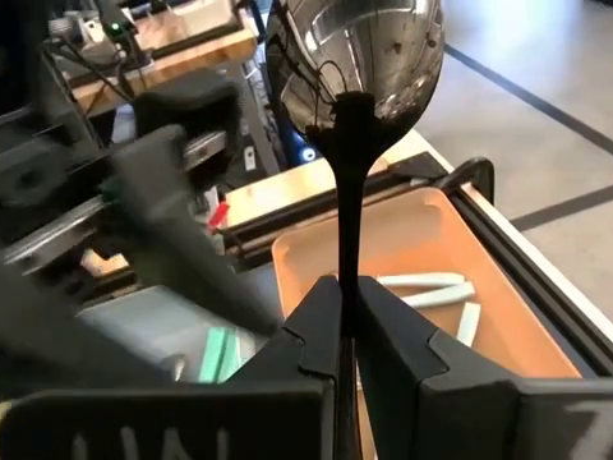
Estimate the distance between the camera and the spot at column 3, row 192. Reply in plain English.
Answer: The distance from the camera to the spot at column 3, row 192 is 13 centimetres.
Find the real distance, not the image one, between the spot at column 153, row 233 and the spot at column 542, row 145. Reply in plain English.
Answer: The spot at column 542, row 145 lies at a distance from the spot at column 153, row 233 of about 216 centimetres.
I want to know how far the orange tray located at column 422, row 261 is from the camera. Reply in plain English.
Answer: The z-distance from the camera to the orange tray located at column 422, row 261 is 45 centimetres.
What is the distance between the camera and the shiny silver spoon located at column 355, row 64? Reply in plain English.
Answer: Relative to the camera, the shiny silver spoon located at column 355, row 64 sits at a depth of 8 centimetres.
Are the camera and the spot at column 600, row 215 separated by more than 89 centimetres?
Answer: yes
how far is the orange tray located at column 422, row 261 from the shiny silver spoon located at column 355, row 64 in real life
Reply in plain English.
Answer: Straight-line distance, the shiny silver spoon located at column 355, row 64 to the orange tray located at column 422, row 261: 40 centimetres.
